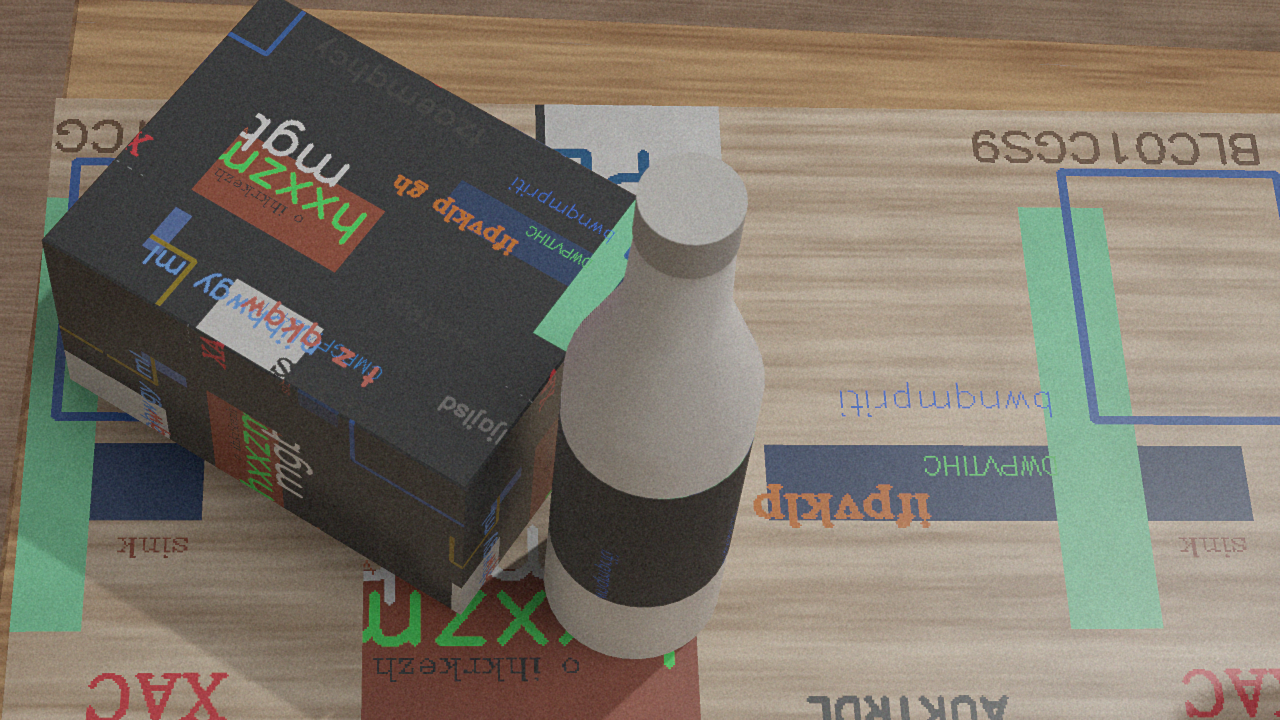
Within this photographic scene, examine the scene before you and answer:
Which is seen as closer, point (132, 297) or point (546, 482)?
point (132, 297)

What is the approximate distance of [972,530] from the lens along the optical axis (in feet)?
3.138

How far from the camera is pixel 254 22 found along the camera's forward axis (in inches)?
36.75

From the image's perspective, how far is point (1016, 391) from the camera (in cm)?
98.7

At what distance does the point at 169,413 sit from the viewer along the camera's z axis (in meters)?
0.934

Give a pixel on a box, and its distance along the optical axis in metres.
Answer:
[343,293], 0.881 metres

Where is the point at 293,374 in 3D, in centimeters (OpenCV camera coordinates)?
(-10.9, 0.5, 86.5)

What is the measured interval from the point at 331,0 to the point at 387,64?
3.788ft

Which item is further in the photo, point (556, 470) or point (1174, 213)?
point (1174, 213)

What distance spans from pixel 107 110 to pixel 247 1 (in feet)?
3.458

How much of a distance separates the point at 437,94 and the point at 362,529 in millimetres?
147

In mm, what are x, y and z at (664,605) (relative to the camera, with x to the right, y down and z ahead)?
(8, 79, 889)

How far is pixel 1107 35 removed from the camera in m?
2.098

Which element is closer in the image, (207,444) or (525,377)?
(525,377)

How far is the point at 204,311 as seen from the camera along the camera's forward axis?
2.868 feet

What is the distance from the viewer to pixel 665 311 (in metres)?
0.762

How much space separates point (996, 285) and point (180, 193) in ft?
0.993

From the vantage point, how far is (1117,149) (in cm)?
104.4
